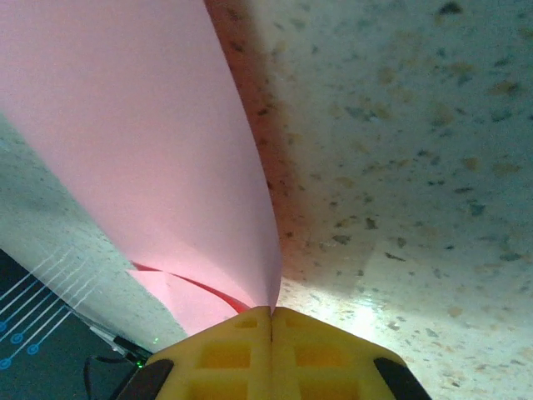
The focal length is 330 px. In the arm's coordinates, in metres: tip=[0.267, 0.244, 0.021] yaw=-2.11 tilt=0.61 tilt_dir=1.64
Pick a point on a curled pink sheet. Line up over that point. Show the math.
Curled pink sheet: pixel (119, 91)
Spot straight below the gripper: (295, 284)
Gap right in the picture ≈ -0.045 m
Gap up in the picture ≈ 0.056 m
Picture right, in the arm's axes = (cos(yaw), sin(yaw)) = (cos(-2.11), sin(-2.11)) = (-0.513, -0.858)
Picture up, in the arm's axes = (-sin(yaw), cos(yaw)) = (0.858, -0.513)
Move = gap right · picture right + gap up · picture up = -0.045 · (-0.513, -0.858) + 0.056 · (0.858, -0.513) = (0.071, 0.010) m
Goal = tip + move = (0.267, 0.244) + (0.071, 0.010) = (0.338, 0.254) m
Length of the move = √(0.071² + 0.010²) = 0.072 m
Lined up already (within 0.02 m)? 0.072 ≥ 0.02, so no
